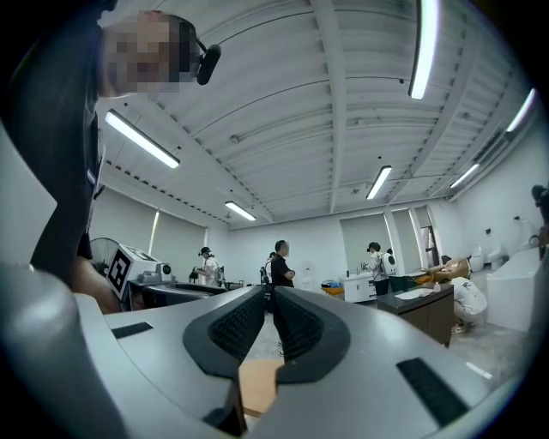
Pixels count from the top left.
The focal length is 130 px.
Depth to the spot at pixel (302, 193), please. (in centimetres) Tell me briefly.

The spot at pixel (302, 193) is at a depth of 302.6 centimetres.

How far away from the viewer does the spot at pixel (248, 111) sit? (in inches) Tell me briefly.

Along the camera's viewing axis, the spot at pixel (248, 111) is 48.2 inches out.

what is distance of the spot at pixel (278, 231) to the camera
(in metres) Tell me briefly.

The spot at pixel (278, 231) appears at a camera distance of 4.302 metres.

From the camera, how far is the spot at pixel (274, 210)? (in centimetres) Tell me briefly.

The depth of the spot at pixel (274, 210) is 390.6 centimetres.

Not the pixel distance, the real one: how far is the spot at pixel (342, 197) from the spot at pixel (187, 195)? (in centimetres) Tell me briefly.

From the spot at pixel (342, 197) to the spot at pixel (187, 195) it is 404.0 centimetres.

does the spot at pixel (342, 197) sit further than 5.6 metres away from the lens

No

